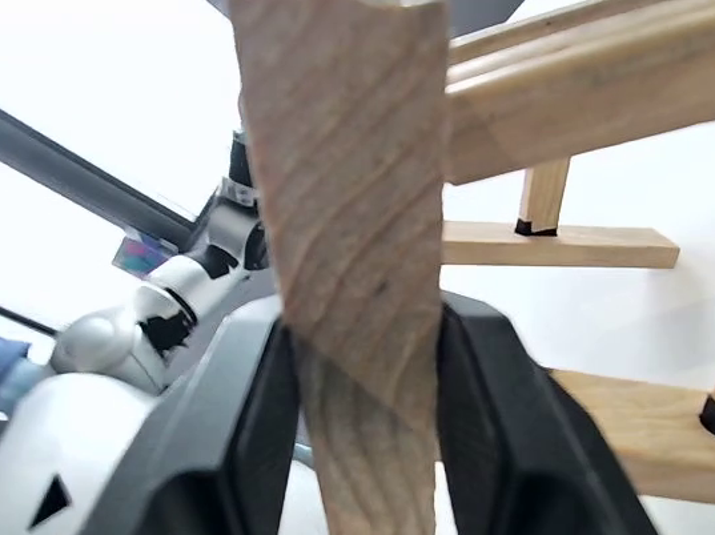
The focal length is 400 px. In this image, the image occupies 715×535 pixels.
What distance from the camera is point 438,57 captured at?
2.59 inches

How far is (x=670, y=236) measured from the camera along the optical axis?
302 millimetres

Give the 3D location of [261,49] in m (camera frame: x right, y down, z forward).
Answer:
(-0.015, -0.035, 0.067)

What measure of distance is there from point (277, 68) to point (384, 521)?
0.097 metres

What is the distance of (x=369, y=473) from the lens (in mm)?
87

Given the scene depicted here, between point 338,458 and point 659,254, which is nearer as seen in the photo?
point 338,458

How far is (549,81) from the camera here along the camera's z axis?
7.5cm

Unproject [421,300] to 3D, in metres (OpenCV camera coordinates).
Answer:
(0.012, 0.006, 0.075)

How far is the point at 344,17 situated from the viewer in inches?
2.55

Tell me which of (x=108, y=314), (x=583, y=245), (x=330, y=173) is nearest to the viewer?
(x=330, y=173)

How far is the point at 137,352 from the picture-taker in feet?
1.182

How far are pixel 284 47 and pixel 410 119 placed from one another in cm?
2.3

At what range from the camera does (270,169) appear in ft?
0.236

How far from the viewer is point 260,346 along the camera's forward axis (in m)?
0.069

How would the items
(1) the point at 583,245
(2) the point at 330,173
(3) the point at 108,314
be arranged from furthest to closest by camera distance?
1. (3) the point at 108,314
2. (1) the point at 583,245
3. (2) the point at 330,173

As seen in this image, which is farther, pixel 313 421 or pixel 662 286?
pixel 662 286

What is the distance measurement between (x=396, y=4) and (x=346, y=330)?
0.178 feet

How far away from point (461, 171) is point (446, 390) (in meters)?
0.042

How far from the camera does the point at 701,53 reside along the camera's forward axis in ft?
0.235

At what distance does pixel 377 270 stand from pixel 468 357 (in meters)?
0.022

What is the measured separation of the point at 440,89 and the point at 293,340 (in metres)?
0.051

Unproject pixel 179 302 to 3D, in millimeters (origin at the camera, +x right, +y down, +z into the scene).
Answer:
(-177, 35, 398)

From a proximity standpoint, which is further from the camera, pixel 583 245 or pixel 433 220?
pixel 583 245
